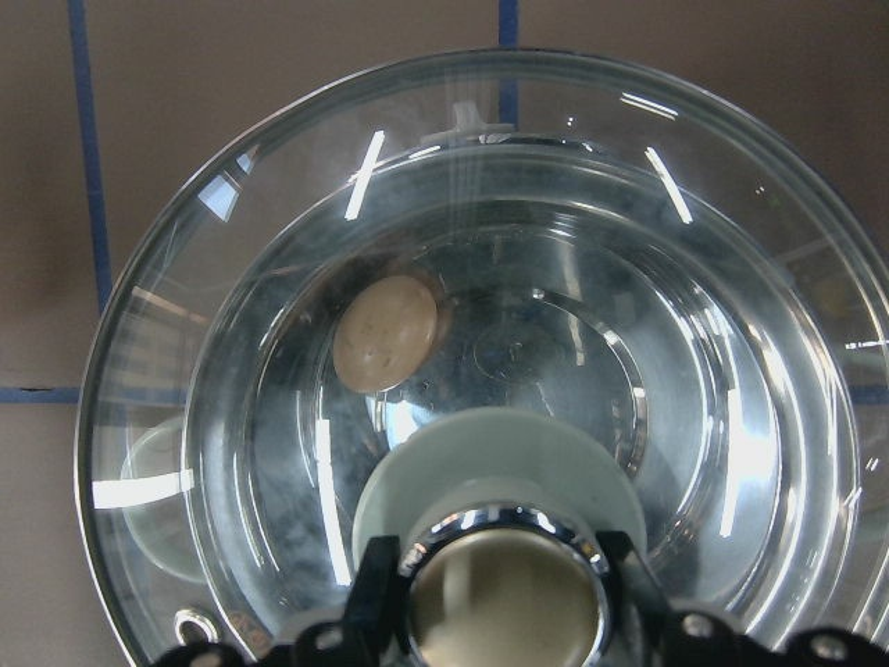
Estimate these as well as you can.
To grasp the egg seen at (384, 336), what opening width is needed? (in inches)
2.2
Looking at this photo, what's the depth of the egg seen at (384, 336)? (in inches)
10.7
